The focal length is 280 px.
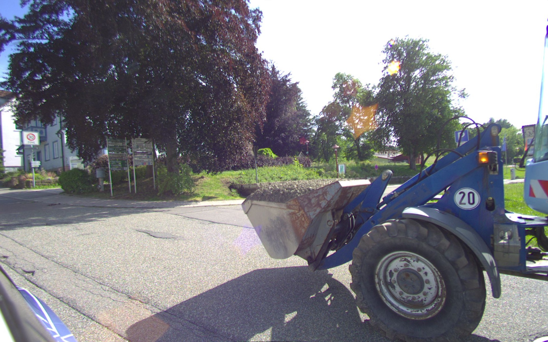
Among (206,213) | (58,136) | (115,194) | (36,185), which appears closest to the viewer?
(206,213)

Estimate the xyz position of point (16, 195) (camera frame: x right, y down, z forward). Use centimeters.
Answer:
(-1408, 138, 1586)

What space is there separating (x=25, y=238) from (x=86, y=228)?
47.4 inches

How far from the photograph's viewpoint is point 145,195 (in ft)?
45.2

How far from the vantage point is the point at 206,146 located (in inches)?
542

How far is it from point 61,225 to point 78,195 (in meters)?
7.62

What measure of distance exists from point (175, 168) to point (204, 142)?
3527 millimetres

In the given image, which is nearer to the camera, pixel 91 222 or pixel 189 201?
pixel 91 222

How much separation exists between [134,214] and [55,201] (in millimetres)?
6225

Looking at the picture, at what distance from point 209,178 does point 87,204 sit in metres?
6.92

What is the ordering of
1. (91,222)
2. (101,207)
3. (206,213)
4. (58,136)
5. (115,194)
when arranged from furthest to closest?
(58,136), (115,194), (101,207), (206,213), (91,222)

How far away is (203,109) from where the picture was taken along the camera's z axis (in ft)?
44.4

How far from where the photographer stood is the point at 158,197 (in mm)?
13538

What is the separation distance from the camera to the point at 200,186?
1580cm

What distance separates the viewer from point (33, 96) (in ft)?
43.3

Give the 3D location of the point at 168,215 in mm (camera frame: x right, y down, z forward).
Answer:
(-3337, 1444, 9397)

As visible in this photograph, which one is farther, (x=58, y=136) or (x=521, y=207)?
(x=58, y=136)

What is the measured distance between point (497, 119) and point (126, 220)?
341 inches

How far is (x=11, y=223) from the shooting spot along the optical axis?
7.85m

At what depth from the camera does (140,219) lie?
8.54 metres

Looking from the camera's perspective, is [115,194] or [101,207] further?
[115,194]

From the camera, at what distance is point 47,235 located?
652 centimetres

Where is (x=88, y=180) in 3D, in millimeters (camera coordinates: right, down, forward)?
(-8945, 498, 14056)
